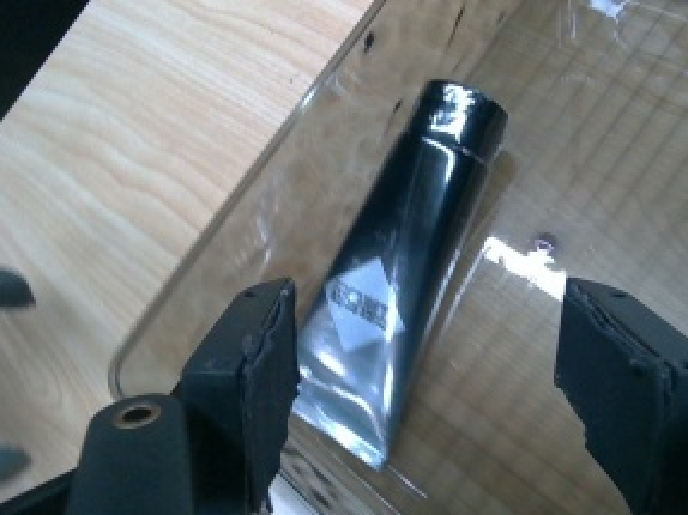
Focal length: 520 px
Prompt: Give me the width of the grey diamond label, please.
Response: about 0.03 meters

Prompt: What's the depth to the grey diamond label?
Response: about 0.20 meters

